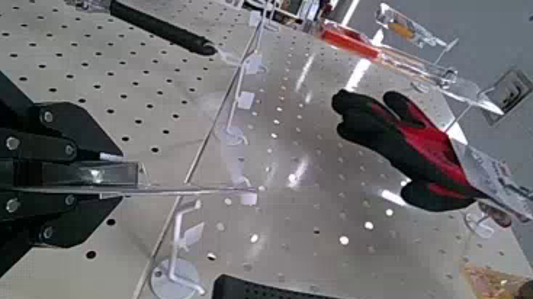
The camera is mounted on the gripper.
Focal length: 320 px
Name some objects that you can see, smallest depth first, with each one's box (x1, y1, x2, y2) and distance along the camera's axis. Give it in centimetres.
1. black handled tool: [65, 0, 216, 55], 26.8 cm
2. white metal pegboard hook: [206, 44, 243, 67], 28.1 cm
3. red and black glove: [333, 90, 485, 212], 28.2 cm
4. white metal pegboard hook: [234, 176, 259, 206], 29.2 cm
5. white metal pegboard hook: [216, 55, 251, 145], 34.3 cm
6. white metal pegboard hook: [463, 213, 495, 239], 37.6 cm

